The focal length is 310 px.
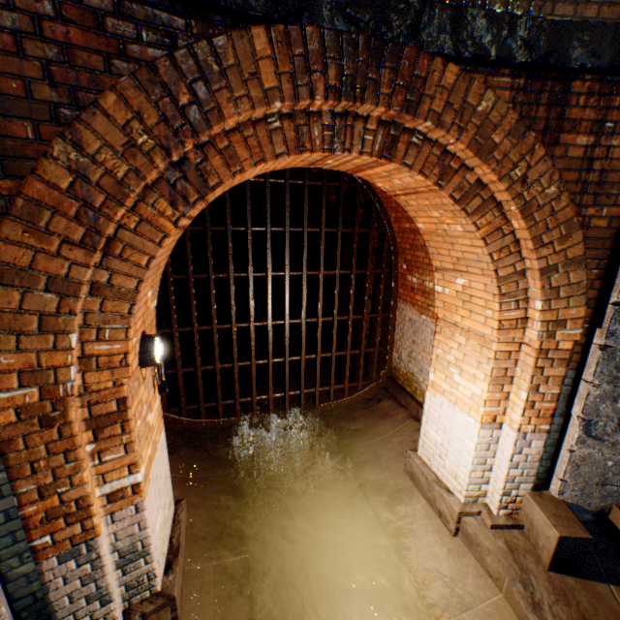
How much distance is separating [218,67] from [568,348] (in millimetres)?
3629

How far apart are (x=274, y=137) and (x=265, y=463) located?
4599 millimetres

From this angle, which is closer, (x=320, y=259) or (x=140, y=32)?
(x=140, y=32)

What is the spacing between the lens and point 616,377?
2.90 metres

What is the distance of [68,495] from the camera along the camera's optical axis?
1.99m

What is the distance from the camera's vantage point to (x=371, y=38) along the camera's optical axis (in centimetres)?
198

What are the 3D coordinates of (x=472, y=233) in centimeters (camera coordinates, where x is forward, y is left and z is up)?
(278, -145, 68)

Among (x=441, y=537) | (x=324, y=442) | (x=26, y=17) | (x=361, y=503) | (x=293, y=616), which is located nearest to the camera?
(x=26, y=17)

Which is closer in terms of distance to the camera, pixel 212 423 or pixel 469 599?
pixel 469 599

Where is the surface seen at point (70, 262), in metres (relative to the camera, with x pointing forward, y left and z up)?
(1.68, 1.30, 0.26)

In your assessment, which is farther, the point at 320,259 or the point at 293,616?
the point at 320,259

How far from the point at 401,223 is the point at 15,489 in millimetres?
5228

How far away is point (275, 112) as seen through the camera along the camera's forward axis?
6.75 ft

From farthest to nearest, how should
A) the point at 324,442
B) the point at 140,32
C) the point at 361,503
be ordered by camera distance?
1. the point at 324,442
2. the point at 361,503
3. the point at 140,32

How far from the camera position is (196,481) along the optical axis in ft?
14.2

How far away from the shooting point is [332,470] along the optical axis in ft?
15.8

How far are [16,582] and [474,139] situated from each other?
443cm

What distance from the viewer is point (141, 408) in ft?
8.12

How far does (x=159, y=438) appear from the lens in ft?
9.77

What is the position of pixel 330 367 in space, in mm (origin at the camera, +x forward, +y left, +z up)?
(5969, -401, -1110)

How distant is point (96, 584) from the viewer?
2240 mm

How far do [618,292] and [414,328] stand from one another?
292cm

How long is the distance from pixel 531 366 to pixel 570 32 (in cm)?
266
